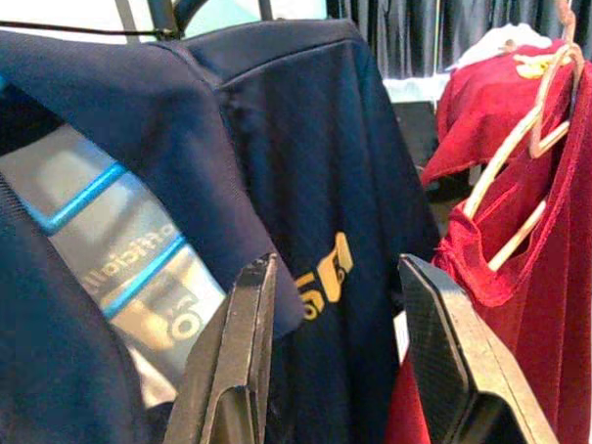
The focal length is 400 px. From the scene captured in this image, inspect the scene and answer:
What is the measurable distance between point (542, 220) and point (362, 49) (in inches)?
7.45

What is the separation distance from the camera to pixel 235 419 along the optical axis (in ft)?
0.230

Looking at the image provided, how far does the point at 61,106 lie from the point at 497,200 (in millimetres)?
291

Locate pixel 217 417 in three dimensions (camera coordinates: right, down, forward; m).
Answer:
(-0.013, 0.033, 0.068)

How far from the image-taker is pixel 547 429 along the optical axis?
2.52 inches

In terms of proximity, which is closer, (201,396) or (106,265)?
(201,396)

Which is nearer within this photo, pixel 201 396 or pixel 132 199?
pixel 201 396

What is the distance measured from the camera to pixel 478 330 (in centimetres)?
8.0

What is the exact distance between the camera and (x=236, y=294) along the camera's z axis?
3.51 inches

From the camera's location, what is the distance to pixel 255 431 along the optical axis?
73mm

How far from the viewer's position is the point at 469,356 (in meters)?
0.074

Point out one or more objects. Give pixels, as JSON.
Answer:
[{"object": "pale hanger", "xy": [499, 165]}, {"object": "red garment", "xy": [518, 269]}]

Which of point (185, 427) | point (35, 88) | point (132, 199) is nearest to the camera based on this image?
point (185, 427)

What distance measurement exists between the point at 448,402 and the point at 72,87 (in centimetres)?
15.9

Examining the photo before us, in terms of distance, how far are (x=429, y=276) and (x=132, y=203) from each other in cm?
15.7

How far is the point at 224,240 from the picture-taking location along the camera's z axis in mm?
199

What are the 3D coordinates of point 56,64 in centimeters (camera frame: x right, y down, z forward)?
(-9.0, -5.9, 14.7)

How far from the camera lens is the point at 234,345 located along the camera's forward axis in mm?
77
